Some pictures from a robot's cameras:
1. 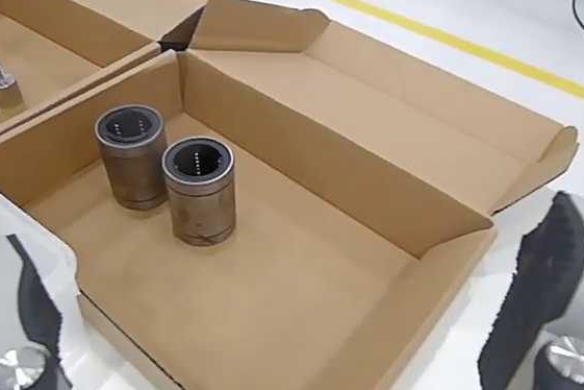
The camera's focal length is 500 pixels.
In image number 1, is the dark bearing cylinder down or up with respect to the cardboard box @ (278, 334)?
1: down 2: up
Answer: 2
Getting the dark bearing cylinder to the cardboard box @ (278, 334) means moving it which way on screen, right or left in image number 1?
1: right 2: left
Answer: 1
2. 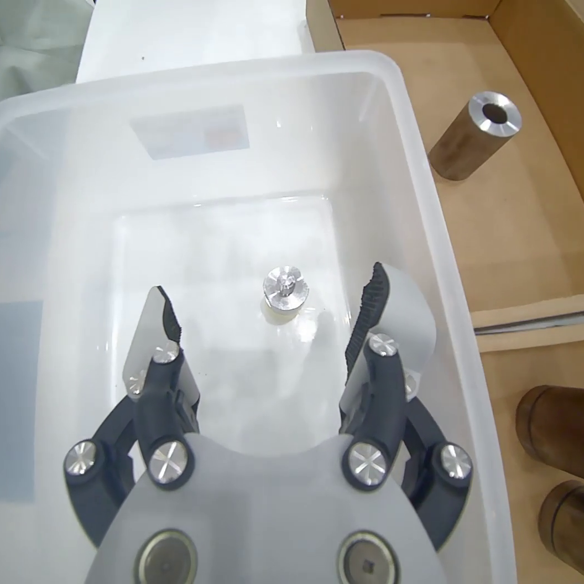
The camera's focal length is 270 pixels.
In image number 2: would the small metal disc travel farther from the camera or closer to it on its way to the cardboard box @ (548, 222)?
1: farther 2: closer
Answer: 1
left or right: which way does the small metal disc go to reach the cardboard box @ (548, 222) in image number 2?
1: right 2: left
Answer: 1
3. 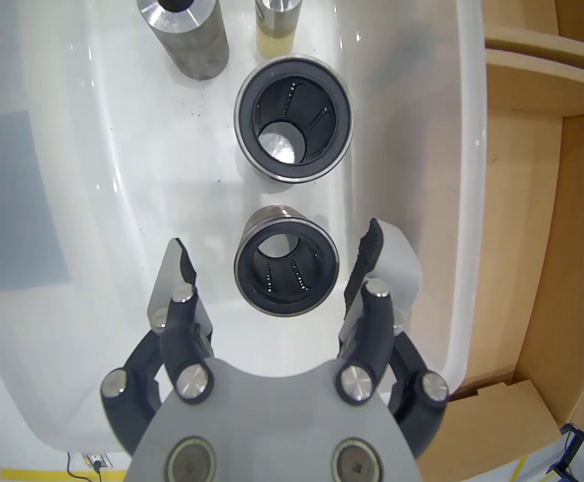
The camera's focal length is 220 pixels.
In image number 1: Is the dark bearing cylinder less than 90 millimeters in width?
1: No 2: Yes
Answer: 2
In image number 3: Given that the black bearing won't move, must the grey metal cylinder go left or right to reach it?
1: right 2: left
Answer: 1
